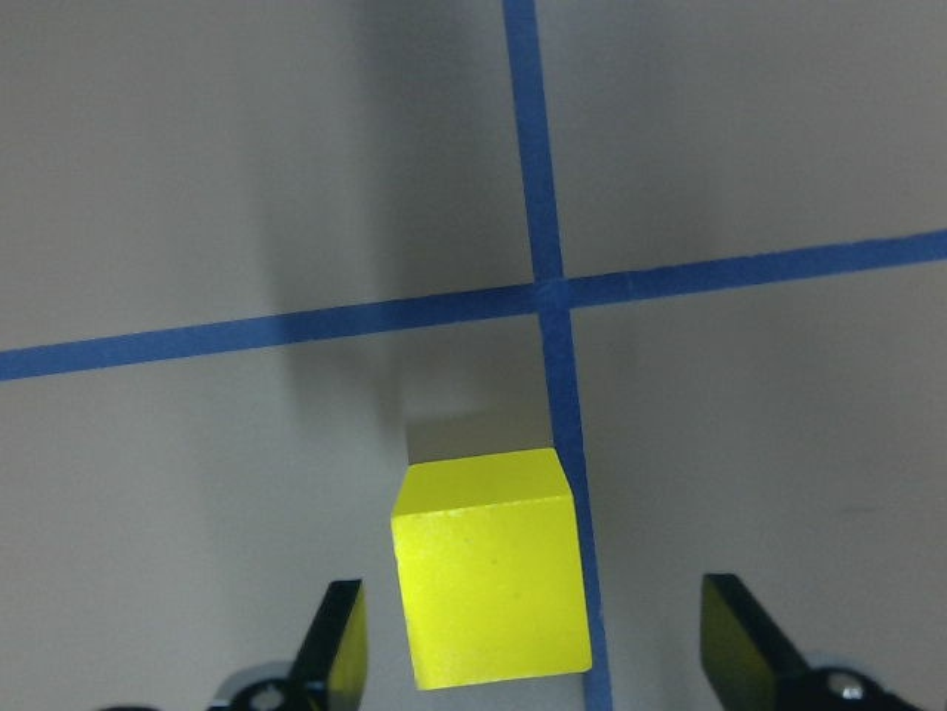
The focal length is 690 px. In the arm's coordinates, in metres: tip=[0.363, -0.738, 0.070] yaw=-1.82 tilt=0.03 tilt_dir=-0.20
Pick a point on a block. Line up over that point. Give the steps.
Block: at (484, 533)
Where the gripper would land: (524, 565)
Offset right in the picture ~ -0.010 m
Offset up in the picture ~ 0.009 m
Picture right, in the arm's axes = (cos(yaw), sin(yaw)) = (cos(-1.82), sin(-1.82)) = (-0.247, -0.969)
Picture up, in the arm's axes = (-sin(yaw), cos(yaw)) = (0.969, -0.247)
Move = offset right * picture right + offset up * picture up = -0.010 * (-0.247, -0.969) + 0.009 * (0.969, -0.247) = (0.011, 0.007) m
Target = tip + move = (0.363, -0.738) + (0.011, 0.007) = (0.374, -0.731) m
Length of the move = sqrt(0.011**2 + 0.007**2) = 0.013 m
Lined up to begin with (within 0.02 m)? 0.013 < 0.02, so yes
